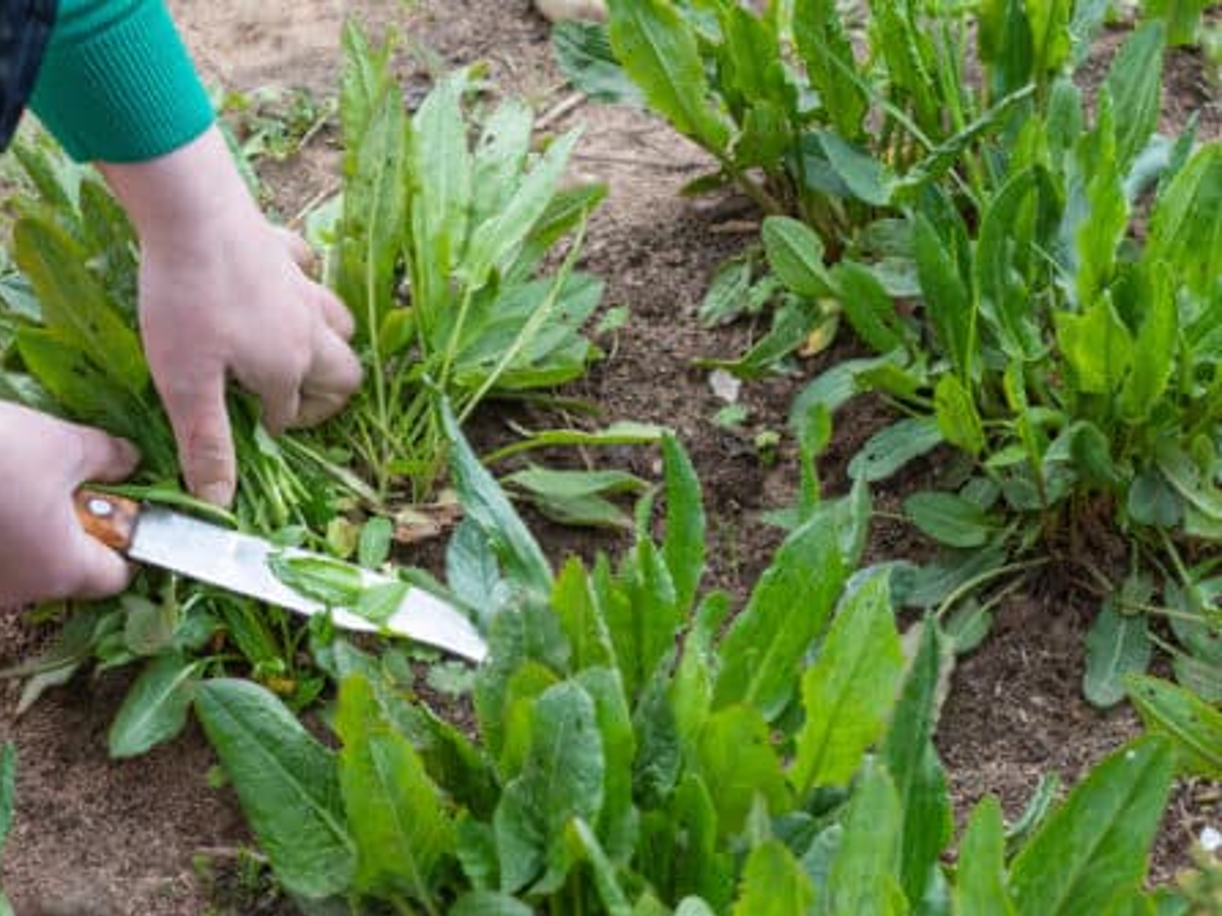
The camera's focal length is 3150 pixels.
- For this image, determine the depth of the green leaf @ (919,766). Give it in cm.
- 134.0 centimeters
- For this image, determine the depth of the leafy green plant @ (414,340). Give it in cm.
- 173.6 centimeters
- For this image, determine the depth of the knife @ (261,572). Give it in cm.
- 160.6 centimeters
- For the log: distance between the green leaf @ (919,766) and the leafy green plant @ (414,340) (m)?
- 0.495 meters
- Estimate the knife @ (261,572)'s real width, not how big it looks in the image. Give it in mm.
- 27 millimeters
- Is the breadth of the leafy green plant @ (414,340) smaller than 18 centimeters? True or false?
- false
